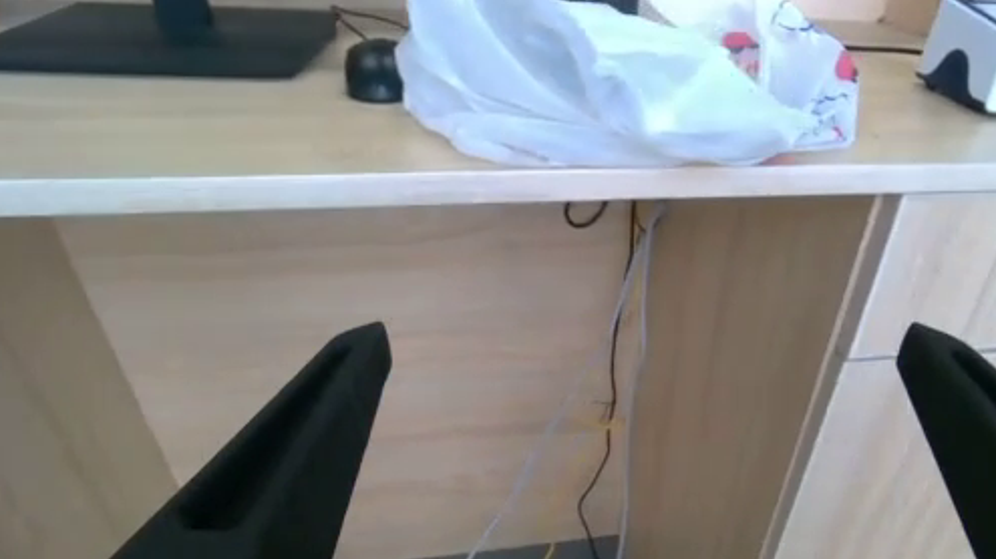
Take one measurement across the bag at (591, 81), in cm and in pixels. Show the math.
Physical span ≈ 29.4 cm
Endpoints: (405, 81), (856, 81)
Span in the image = 856 − 405 = 451 px
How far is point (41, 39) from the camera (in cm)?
48.4
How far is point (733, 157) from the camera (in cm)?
31.7
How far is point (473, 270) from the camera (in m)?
0.88
